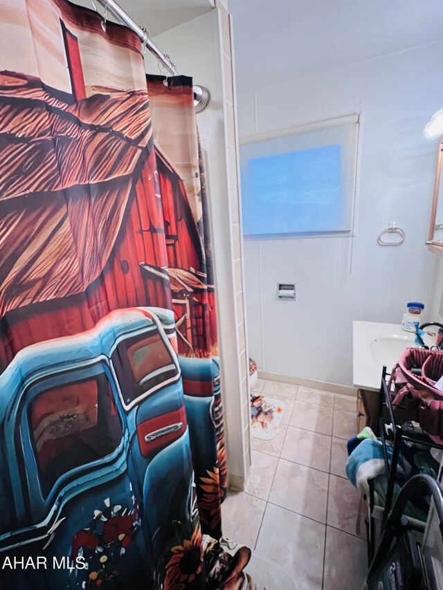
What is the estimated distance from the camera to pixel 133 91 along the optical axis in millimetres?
647

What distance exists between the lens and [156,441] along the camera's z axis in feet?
2.57

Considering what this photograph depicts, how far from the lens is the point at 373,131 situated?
161 cm

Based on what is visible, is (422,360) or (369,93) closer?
(422,360)

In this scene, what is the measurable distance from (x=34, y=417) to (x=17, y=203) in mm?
408

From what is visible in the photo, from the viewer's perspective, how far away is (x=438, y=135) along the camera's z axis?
1.39m

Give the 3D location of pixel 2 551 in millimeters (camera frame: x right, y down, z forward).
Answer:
(-410, 481, 455)

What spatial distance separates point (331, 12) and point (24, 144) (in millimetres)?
1545

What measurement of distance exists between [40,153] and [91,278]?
26cm

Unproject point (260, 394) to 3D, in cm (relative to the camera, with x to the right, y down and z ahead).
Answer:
(36, 92, 225)

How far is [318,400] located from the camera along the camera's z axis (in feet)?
6.94

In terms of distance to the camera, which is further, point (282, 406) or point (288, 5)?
point (282, 406)

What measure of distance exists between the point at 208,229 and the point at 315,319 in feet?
4.83

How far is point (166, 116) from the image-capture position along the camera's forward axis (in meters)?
0.86

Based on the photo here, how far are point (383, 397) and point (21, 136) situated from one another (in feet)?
4.61

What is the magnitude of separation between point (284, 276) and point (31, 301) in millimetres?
1877

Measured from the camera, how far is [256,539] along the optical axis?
1204 mm

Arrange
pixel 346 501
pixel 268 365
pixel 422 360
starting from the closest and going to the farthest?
1. pixel 422 360
2. pixel 346 501
3. pixel 268 365

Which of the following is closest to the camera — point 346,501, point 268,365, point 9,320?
point 9,320

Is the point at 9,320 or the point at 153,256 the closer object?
the point at 9,320

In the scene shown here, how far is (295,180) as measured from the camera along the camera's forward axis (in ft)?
6.13

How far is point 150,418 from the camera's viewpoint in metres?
0.76

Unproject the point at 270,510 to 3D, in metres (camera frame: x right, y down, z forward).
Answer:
(0.27, 1.18, 1.33)
